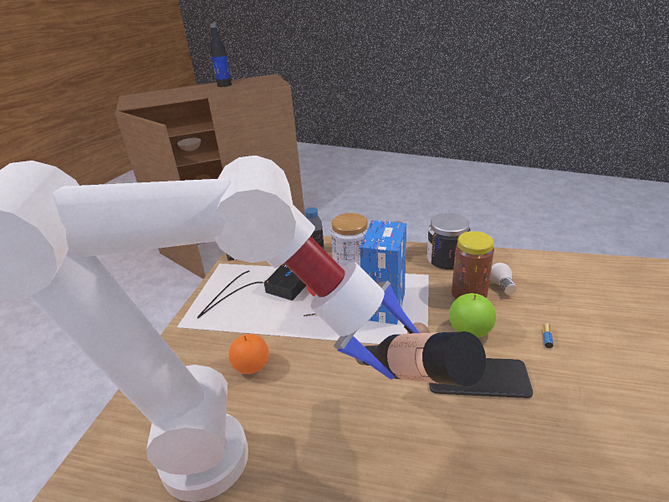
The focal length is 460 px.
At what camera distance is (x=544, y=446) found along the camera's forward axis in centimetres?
65.3

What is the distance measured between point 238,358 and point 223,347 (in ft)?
0.346

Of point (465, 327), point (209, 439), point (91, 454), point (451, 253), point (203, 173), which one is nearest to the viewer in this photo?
point (209, 439)

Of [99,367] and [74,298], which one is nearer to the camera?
[74,298]

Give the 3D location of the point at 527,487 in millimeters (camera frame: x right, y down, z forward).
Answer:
(253, 311, 605)

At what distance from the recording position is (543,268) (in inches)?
39.41

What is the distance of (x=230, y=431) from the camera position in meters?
0.665

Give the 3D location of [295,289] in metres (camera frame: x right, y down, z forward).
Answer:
(-0.081, 0.081, 0.961)

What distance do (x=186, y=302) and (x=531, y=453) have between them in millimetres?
701

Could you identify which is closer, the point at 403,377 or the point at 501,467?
the point at 403,377

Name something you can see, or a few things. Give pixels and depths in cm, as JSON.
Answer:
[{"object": "battery", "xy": [548, 335], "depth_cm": 81.3}, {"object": "jar", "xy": [445, 238], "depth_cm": 97.6}, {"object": "bulb", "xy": [503, 278], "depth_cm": 92.8}]

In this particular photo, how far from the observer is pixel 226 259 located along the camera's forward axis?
1111 mm

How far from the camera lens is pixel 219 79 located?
2426 mm

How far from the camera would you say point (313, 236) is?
107.9cm

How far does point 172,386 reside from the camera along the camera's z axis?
1.793 feet

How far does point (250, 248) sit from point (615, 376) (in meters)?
0.629

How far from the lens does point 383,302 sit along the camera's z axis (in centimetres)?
61.3

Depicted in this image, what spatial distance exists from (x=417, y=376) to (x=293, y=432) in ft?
0.807
